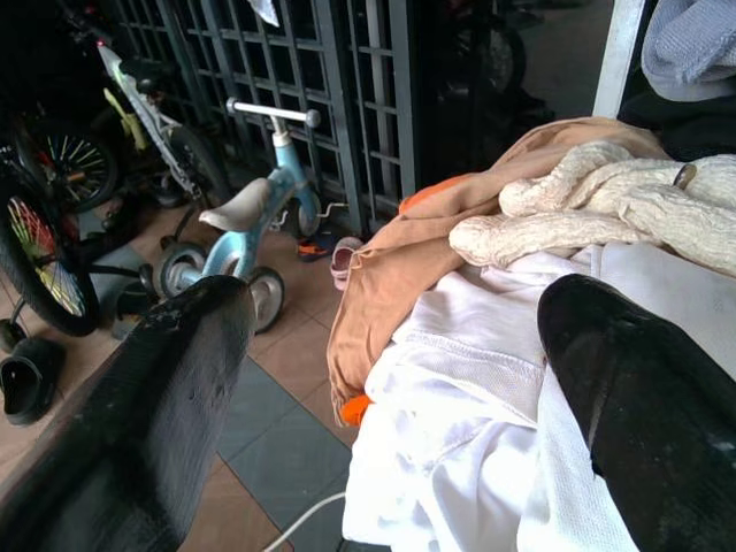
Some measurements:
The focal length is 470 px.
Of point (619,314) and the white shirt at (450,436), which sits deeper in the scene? the white shirt at (450,436)
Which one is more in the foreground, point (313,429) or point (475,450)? point (475,450)
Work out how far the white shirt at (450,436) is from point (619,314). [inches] roughly 6.1 inches
